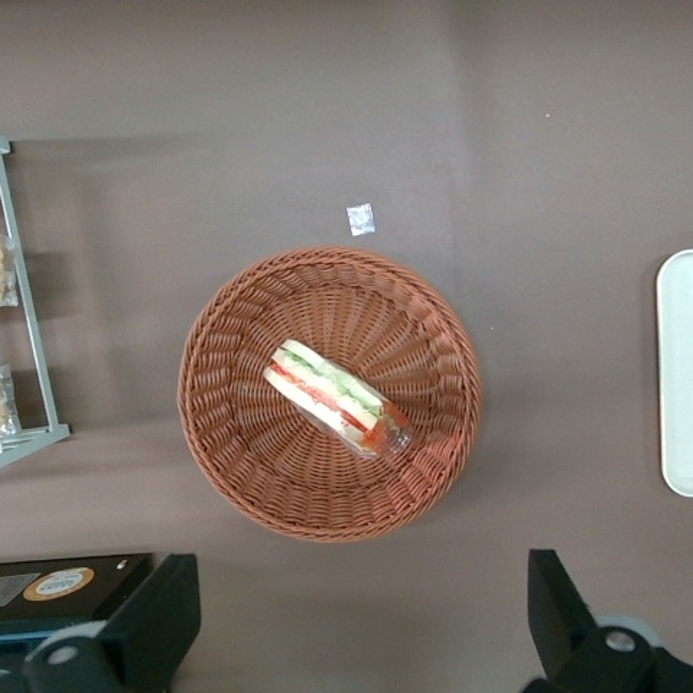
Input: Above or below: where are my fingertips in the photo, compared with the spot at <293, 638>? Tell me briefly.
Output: The fingertips appear above the spot at <293, 638> in the photo.
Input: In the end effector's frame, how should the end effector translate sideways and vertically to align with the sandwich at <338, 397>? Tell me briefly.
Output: Move 0.042 meters left and 0.041 meters down.
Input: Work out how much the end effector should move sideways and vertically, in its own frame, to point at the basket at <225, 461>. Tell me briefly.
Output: It's 0.165 meters left and 0.123 meters down.
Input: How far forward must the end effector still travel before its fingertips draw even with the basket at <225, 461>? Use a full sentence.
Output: Depth-wise, along the approach, the basket at <225, 461> lies in front of the fingers by 0.393 meters.
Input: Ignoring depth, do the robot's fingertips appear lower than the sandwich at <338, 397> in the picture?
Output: Yes.
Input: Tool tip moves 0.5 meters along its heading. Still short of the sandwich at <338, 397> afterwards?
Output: No.
